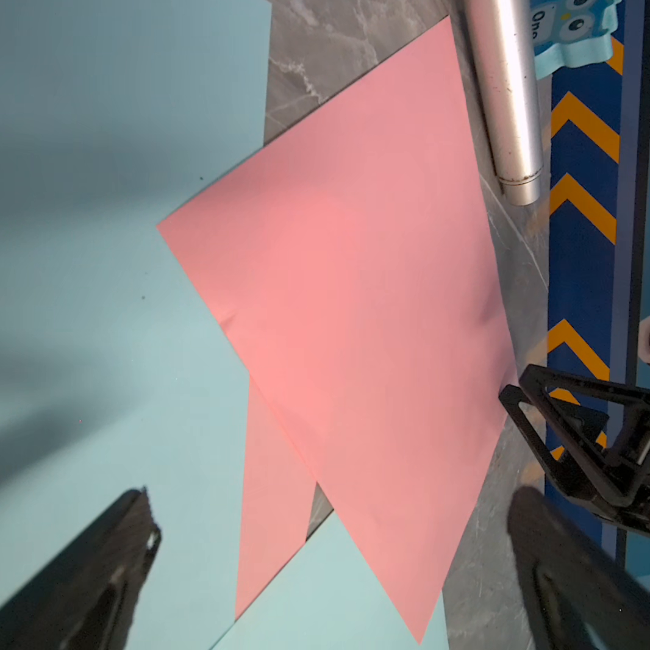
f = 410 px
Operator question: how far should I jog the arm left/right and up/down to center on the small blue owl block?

right by 14.9 centimeters, up by 10.8 centimeters

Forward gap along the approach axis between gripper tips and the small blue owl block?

about 23.4 centimeters

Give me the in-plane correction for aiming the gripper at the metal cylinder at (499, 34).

right by 9.5 centimeters, up by 9.9 centimeters

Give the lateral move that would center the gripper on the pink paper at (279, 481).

left by 2.2 centimeters

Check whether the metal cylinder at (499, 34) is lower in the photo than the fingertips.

no

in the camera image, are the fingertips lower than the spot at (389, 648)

no

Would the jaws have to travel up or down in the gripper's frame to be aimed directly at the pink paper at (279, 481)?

down

